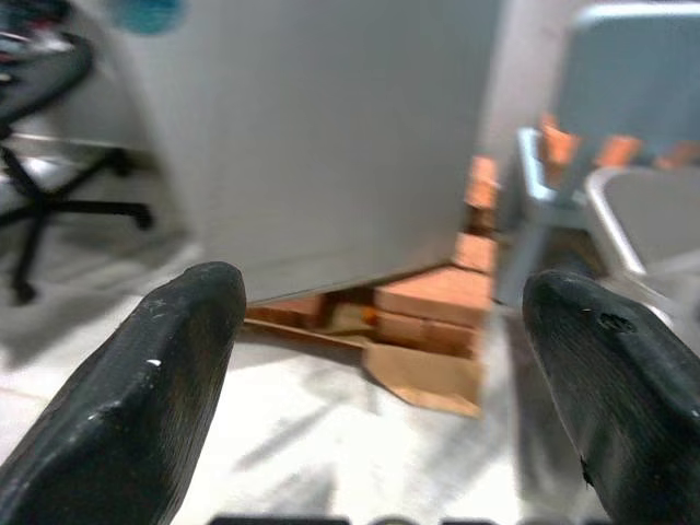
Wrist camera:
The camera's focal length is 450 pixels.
point (248,416) camera distance: 34.2 inches
farther one between point (380,422) and point (642,398): Point (380,422)
closest to lens, point (224,328) or point (253,461): Point (224,328)
point (8,35) compared to point (563,387), nearer: Point (563,387)
distance point (8,35) to point (248,416): 36.4 inches
